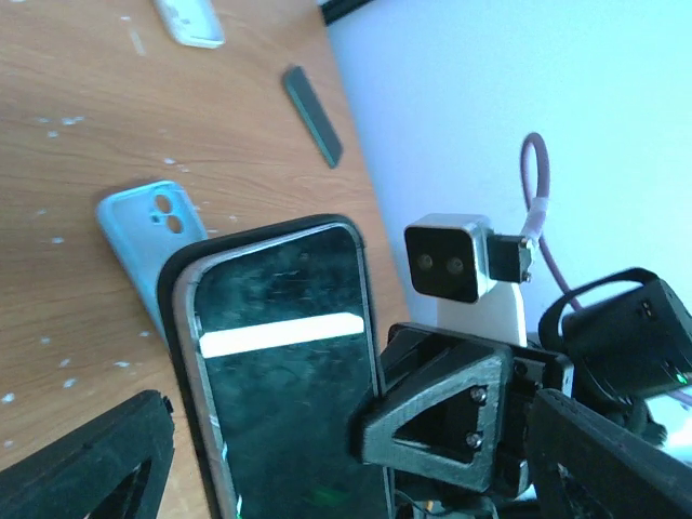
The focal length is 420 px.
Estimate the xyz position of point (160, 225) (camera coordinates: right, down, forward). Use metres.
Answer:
(-0.137, -0.027, 0.318)

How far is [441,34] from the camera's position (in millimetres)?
756

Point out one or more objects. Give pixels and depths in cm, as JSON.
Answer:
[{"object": "black case", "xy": [170, 308], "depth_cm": 11.5}, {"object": "white case", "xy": [189, 20], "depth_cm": 41.4}, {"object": "light blue phone case", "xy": [141, 238], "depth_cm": 29.8}]

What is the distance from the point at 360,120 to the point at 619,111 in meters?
0.435

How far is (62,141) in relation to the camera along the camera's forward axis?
0.269 m

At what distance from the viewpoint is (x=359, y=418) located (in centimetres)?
16.1

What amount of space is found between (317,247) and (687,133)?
0.728 m

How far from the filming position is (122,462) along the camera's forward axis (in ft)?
0.246

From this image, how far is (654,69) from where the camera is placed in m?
0.628

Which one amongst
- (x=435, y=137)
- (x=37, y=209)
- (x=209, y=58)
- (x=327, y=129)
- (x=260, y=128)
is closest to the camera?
(x=37, y=209)

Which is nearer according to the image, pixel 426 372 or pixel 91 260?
pixel 426 372

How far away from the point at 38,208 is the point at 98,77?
0.121 meters

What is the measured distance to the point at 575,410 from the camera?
0.078 metres

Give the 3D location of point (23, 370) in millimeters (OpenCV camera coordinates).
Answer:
(-166, 57, 217)

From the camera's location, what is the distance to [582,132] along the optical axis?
676 millimetres

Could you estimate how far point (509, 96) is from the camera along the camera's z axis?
2.352ft

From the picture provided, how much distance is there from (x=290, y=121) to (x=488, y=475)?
48.4 centimetres

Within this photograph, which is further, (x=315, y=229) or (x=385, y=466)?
(x=385, y=466)
